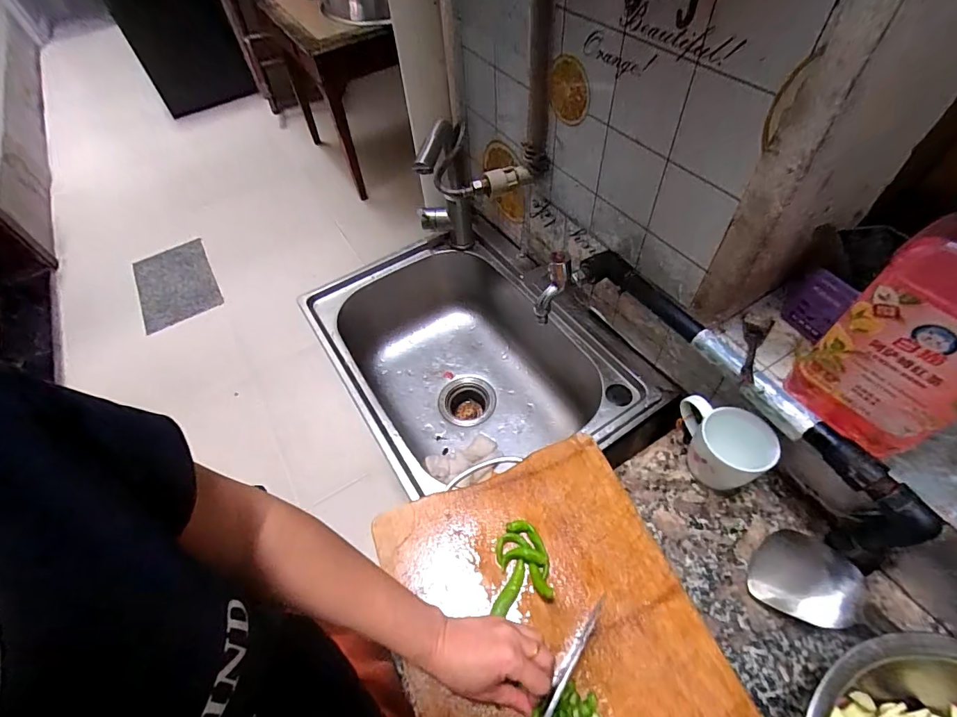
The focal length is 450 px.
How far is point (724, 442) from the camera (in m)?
0.502
